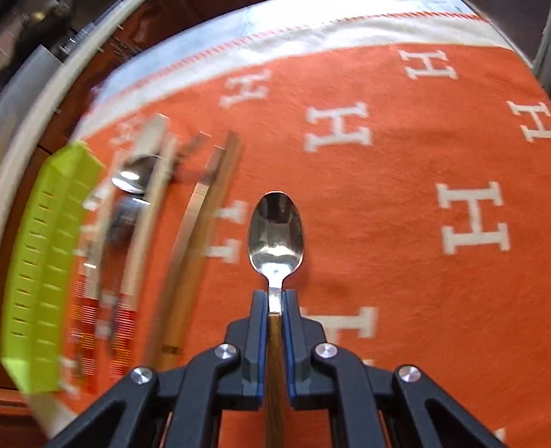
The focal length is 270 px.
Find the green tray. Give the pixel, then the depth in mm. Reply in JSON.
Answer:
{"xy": [46, 272], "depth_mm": 201}

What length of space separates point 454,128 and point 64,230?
0.370 meters

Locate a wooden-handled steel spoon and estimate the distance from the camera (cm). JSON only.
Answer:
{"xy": [277, 232], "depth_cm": 14.1}

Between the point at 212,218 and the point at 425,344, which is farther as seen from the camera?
the point at 212,218

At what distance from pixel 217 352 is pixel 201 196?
14.5 centimetres

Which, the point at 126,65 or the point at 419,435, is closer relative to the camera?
the point at 419,435

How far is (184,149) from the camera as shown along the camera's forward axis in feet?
0.767

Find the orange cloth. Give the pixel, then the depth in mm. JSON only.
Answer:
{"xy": [427, 277], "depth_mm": 128}

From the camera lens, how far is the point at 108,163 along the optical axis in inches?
11.16

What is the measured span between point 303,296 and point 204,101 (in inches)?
8.54

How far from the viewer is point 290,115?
0.672 ft

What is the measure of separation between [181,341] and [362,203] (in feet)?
0.481

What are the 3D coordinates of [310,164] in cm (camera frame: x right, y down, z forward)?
(2.4, -4.0, 18.0)

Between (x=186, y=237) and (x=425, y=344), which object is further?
(x=186, y=237)

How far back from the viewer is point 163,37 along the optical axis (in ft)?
2.431

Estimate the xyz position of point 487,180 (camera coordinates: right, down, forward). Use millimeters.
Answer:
(135, -28, 132)

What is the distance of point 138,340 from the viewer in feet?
0.571

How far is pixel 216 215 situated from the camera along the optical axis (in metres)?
0.191

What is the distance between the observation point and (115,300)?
195 mm

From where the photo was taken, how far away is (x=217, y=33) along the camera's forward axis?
332mm
